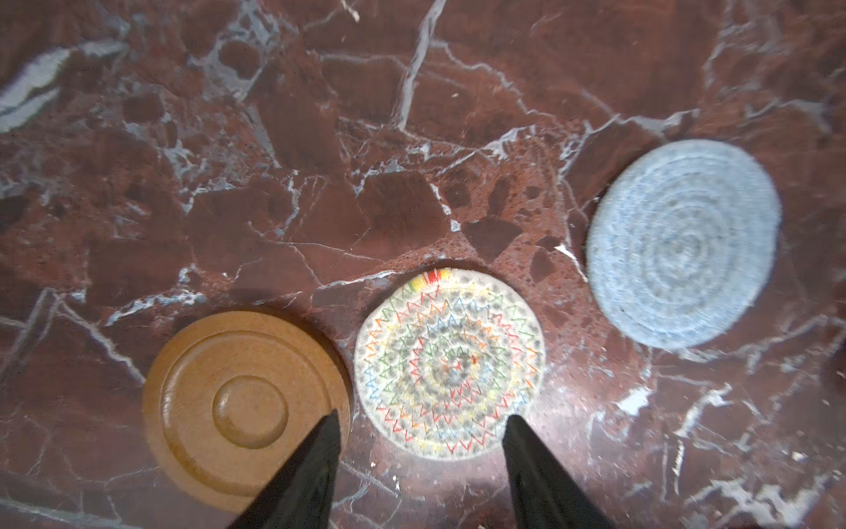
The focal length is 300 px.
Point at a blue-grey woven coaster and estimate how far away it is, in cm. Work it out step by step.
Position in the image: (681, 243)
Opposite edges: (612, 323), (755, 160)
Span in pixels = √((755 − 612)² + (323 − 160)²) = 217 px
Physical span ≈ 11.2 cm
Depth = focal length × physical span ÷ span in pixels = 300 × 11.2 ÷ 217 = 15.5 cm
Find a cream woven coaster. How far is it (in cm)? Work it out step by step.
Position in the image: (450, 362)
Opposite edges: (388, 440), (508, 285)
Span in pixels = √((508 − 388)² + (440 − 285)²) = 196 px
Physical span ≈ 10.6 cm
Depth = focal length × physical span ÷ span in pixels = 300 × 10.6 ÷ 196 = 16.2 cm
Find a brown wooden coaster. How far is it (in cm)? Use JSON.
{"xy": [239, 408], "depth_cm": 16.3}
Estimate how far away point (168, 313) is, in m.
0.162
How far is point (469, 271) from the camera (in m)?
0.160
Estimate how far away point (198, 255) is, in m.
0.159
